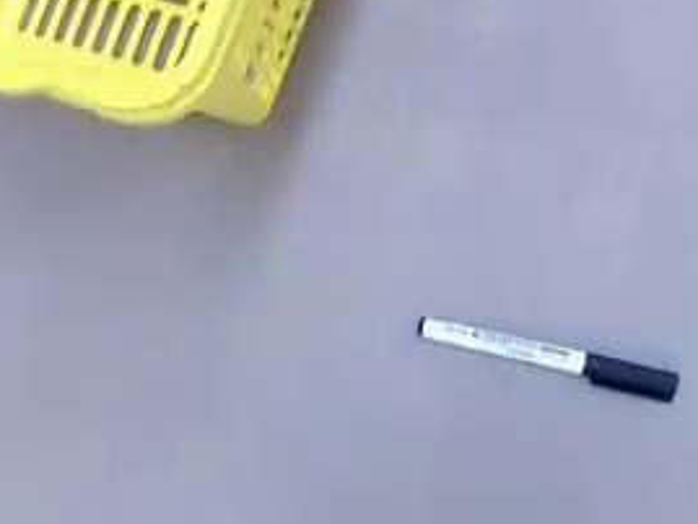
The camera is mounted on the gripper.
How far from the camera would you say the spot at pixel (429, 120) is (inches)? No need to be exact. around 20 in
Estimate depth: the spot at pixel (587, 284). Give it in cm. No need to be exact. around 48 cm
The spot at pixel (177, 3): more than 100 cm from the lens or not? no
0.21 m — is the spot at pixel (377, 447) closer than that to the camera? no
